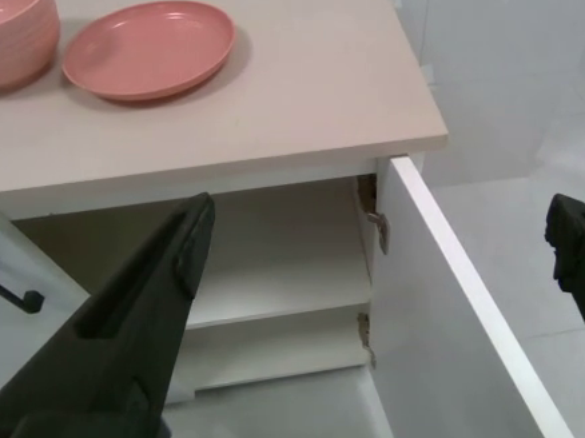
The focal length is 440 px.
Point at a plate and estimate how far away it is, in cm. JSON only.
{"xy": [148, 51], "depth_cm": 45.6}
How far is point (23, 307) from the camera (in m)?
0.477
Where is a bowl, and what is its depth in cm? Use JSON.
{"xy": [6, 46], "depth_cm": 37.8}
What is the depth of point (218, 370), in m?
0.867
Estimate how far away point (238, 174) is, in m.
0.359
